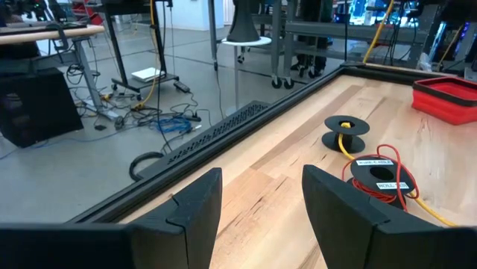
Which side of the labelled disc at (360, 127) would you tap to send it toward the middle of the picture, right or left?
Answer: right
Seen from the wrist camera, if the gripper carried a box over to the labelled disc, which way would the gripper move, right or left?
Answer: right
